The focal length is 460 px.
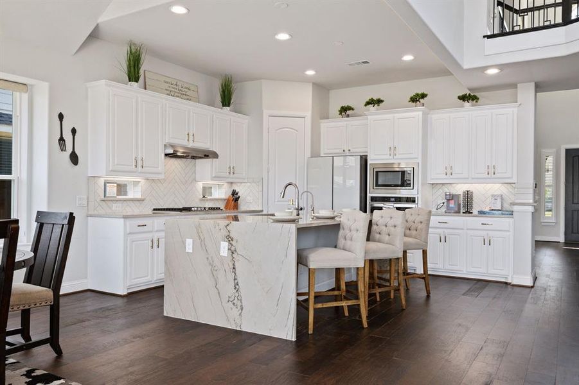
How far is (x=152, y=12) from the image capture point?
14.5ft

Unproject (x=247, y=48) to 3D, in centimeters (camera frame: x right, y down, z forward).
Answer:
(-51, -176, 555)

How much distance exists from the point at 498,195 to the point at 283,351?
4.42 metres

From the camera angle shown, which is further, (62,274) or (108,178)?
(108,178)

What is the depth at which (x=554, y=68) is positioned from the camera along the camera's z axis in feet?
17.5

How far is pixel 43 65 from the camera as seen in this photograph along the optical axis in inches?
185

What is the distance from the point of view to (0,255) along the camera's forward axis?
4004 millimetres

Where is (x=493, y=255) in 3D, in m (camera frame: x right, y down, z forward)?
(2.63, 0.81, 5.87)

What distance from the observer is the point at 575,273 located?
6.62m

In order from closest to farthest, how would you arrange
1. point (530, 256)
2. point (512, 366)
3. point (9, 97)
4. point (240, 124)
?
point (512, 366), point (9, 97), point (530, 256), point (240, 124)

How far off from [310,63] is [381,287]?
3180mm

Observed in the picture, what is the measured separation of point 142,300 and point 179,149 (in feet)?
6.38

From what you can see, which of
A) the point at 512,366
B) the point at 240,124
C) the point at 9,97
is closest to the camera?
the point at 512,366

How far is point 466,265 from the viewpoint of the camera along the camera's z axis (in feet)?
19.8

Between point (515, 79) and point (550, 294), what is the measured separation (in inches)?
106

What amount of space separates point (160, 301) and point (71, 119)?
2.21 m

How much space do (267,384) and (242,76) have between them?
5088 millimetres

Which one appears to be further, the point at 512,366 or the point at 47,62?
the point at 47,62

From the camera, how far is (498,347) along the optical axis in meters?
3.30

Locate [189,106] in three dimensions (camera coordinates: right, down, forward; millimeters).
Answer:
(-1324, -1133, 6012)

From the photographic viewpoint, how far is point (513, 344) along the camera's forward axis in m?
3.36

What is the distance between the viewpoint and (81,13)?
4504 mm

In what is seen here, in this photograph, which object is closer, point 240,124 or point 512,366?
point 512,366
